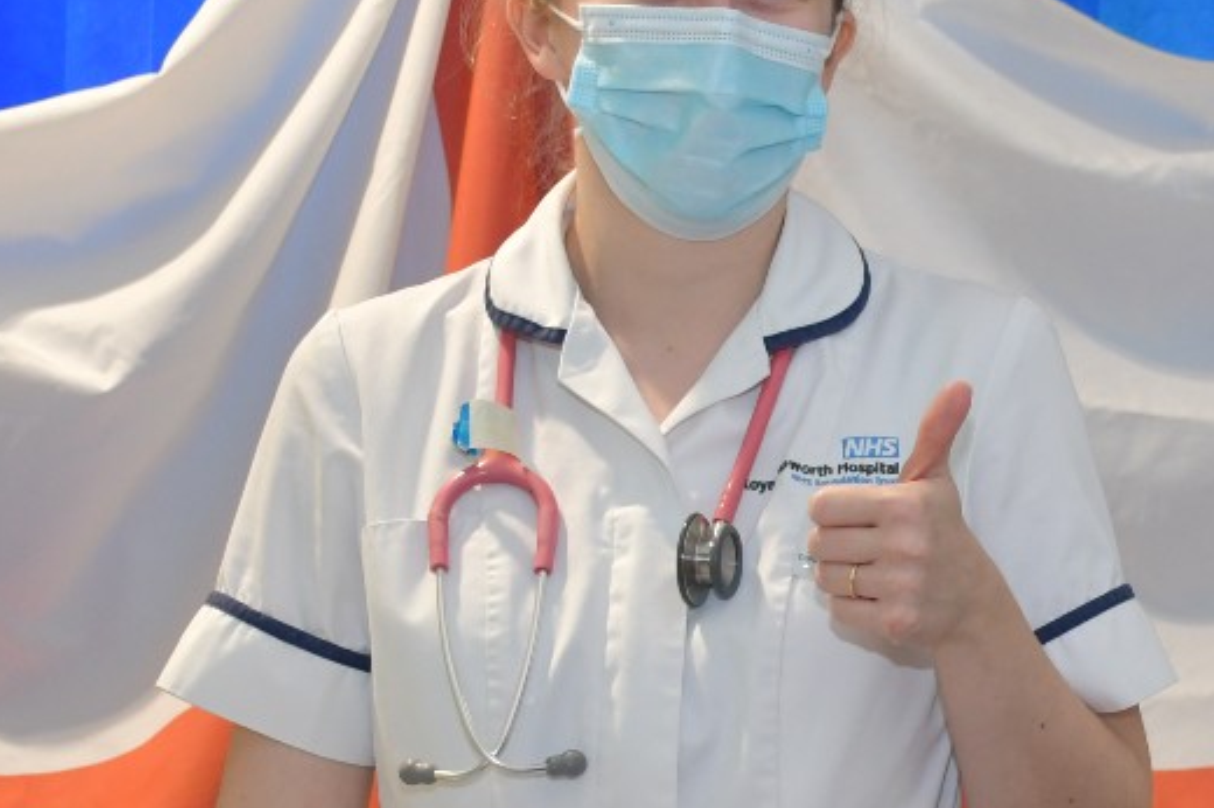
Question: Is the stethoscope's width under 0.93 feet? Return a boolean.
Answer: true

Question: Determine whether the blue surgical mask near (696, 110) is narrower than 1.1 feet. Return a boolean.
Answer: true

